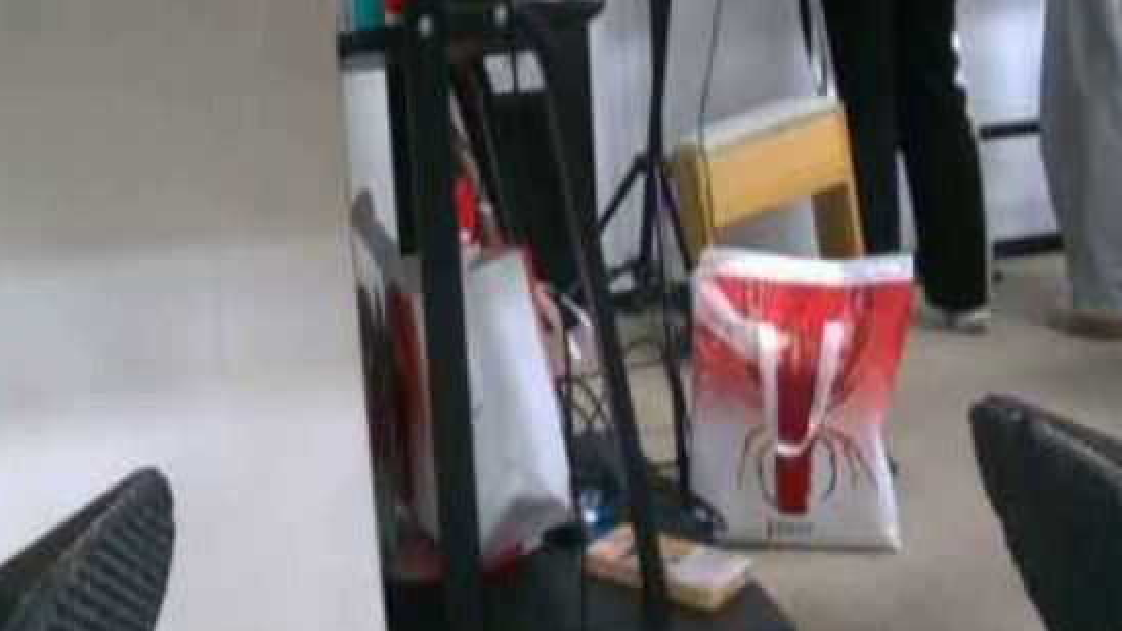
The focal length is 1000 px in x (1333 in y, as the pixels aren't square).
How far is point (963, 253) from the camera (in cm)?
233.7
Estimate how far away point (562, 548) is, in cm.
124.8
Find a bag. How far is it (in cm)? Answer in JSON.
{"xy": [801, 341], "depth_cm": 133.9}
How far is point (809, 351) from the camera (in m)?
1.333
